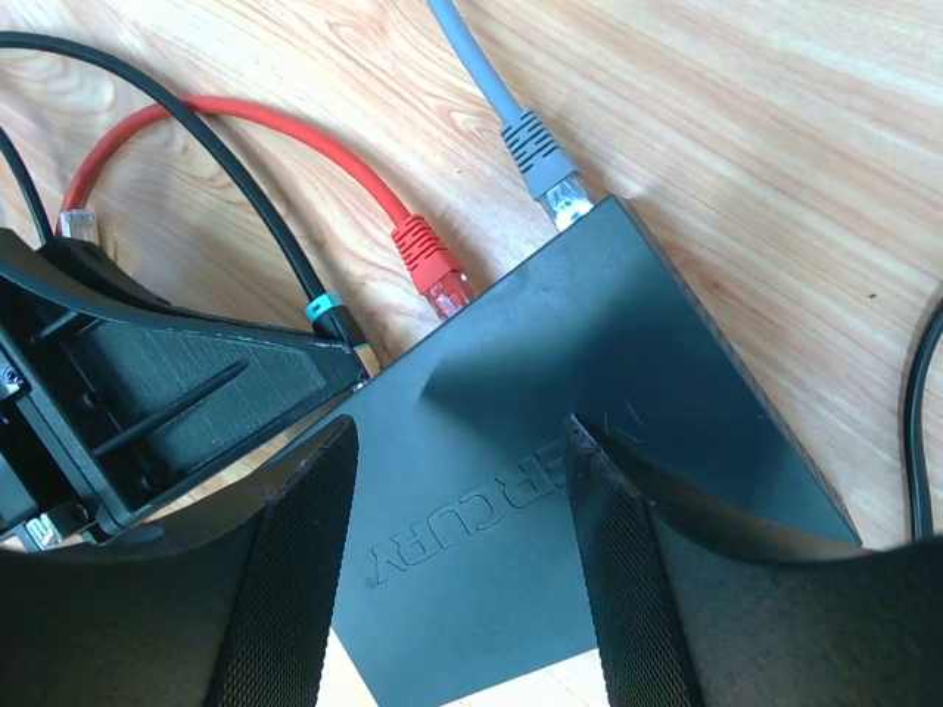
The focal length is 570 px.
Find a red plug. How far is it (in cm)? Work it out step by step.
Location: (436, 273)
Edges: (412, 280), (448, 252)
Apparent span = √((448 - 412)² + (280 - 252)²) = 46 px
Actual span ≈ 1.4 cm
Depth = focal length × actual span / apparent span = 570 × 1.4 / 46 = 17.3 cm
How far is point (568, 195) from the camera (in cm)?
14.6
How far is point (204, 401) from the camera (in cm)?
17.6
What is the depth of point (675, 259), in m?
0.15
